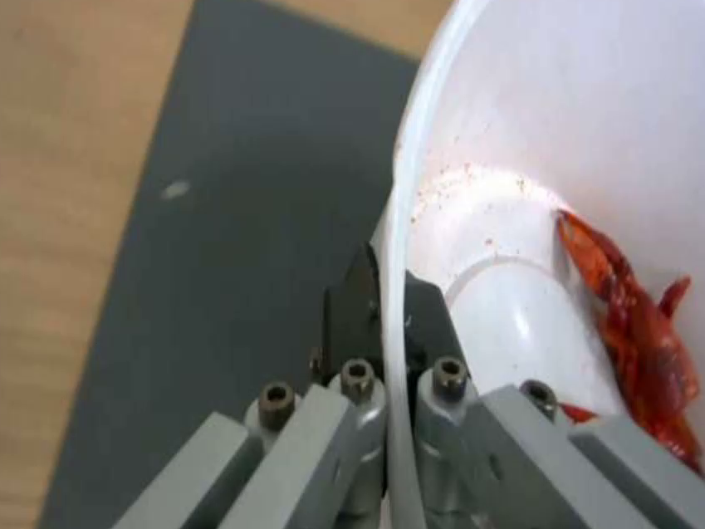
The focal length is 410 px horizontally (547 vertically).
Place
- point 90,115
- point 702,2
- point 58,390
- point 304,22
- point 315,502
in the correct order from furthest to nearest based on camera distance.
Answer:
point 304,22
point 90,115
point 58,390
point 702,2
point 315,502

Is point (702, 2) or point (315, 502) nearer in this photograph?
point (315, 502)

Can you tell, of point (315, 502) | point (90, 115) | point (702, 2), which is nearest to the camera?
point (315, 502)

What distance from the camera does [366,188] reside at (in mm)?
306

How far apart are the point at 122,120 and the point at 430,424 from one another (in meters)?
0.27

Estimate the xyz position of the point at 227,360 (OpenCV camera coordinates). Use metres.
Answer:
(-0.074, 0.042, 0.233)

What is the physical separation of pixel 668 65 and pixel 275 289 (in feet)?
0.72

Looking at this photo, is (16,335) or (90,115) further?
(90,115)

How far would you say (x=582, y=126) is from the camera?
21.2 centimetres

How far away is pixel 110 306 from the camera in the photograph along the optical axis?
0.732ft

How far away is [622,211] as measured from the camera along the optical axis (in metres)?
0.23

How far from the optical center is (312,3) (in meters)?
0.36

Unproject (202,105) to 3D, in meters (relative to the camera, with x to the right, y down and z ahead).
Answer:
(-0.109, -0.087, 0.290)

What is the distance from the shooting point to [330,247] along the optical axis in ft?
0.92

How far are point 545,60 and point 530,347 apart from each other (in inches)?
4.07

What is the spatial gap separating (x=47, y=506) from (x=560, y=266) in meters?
0.28

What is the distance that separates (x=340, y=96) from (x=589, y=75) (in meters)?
0.19

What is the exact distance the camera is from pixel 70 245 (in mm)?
231

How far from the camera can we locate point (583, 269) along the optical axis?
8.67 inches

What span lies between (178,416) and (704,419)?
276 millimetres

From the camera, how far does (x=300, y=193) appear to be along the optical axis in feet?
0.94

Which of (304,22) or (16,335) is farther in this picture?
(304,22)

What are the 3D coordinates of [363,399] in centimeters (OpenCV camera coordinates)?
(0.2, 2.4, 9.5)
